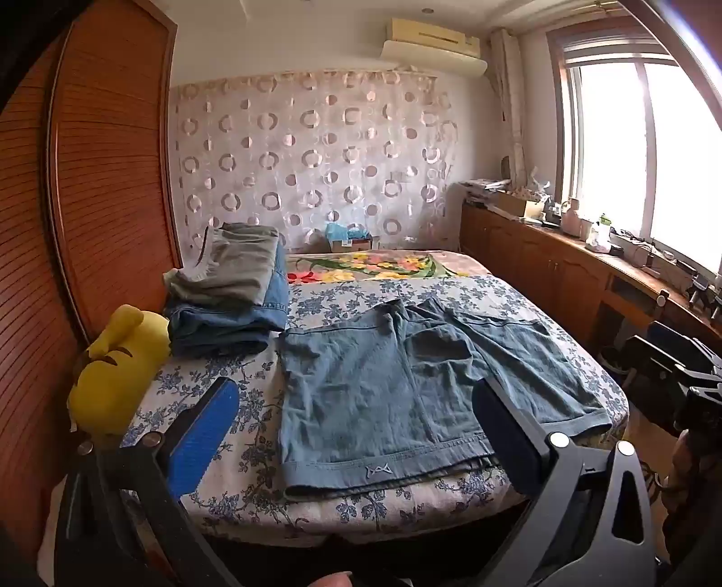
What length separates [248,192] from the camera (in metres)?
1.987

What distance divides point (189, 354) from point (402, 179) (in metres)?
2.188

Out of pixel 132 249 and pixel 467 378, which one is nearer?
pixel 467 378

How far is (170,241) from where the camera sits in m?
1.110

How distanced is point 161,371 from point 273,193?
1.989 meters

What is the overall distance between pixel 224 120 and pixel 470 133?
207.3cm

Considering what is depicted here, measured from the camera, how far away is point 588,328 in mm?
1125

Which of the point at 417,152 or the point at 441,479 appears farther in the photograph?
the point at 417,152

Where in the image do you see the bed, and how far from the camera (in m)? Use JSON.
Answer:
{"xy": [215, 500], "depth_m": 0.186}

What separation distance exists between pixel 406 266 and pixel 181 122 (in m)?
2.074

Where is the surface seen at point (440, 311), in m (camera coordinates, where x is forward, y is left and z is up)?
(0.486, -0.156, -0.011)

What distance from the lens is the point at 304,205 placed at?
213.1 cm

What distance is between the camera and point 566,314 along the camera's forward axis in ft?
4.240

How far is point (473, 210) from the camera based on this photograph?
2142 mm

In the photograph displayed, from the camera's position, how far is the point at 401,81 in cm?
171.5

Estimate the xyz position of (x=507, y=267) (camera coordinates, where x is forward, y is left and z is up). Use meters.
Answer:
(1.816, -1.123, 0.279)

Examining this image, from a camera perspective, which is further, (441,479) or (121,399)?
(121,399)

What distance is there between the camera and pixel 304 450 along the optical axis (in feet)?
0.801
